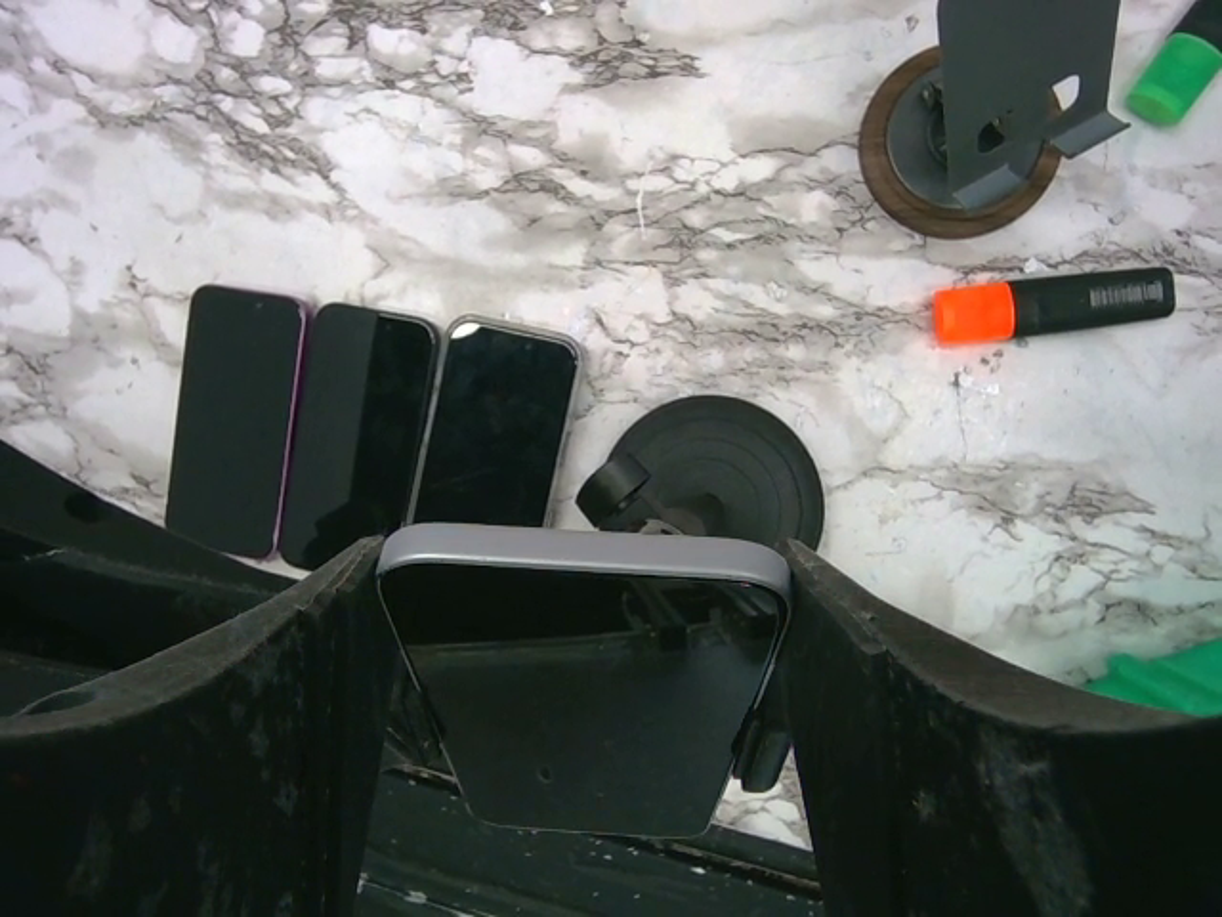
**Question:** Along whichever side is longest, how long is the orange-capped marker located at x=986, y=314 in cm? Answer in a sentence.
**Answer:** The estimate for the length of the orange-capped marker located at x=986, y=314 is 11 cm.

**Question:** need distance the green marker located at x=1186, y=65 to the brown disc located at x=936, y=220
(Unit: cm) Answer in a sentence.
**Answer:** The estimated distance from the brown disc located at x=936, y=220 to the green marker located at x=1186, y=65 is 12 cm.

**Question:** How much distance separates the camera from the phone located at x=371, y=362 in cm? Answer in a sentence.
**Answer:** From where the picture was taken, the phone located at x=371, y=362 is about 40 cm away.

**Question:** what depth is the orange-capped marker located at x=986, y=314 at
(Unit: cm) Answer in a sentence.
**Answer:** From where the picture was taken, the orange-capped marker located at x=986, y=314 is about 35 cm away.

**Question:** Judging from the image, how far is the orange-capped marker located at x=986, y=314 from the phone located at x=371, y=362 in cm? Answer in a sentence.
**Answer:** The orange-capped marker located at x=986, y=314 and the phone located at x=371, y=362 are 31 cm apart.

